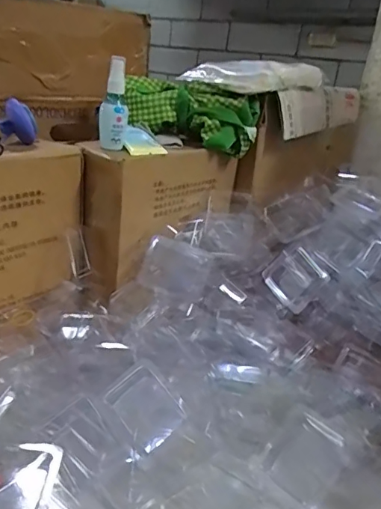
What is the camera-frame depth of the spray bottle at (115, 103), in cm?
65.4
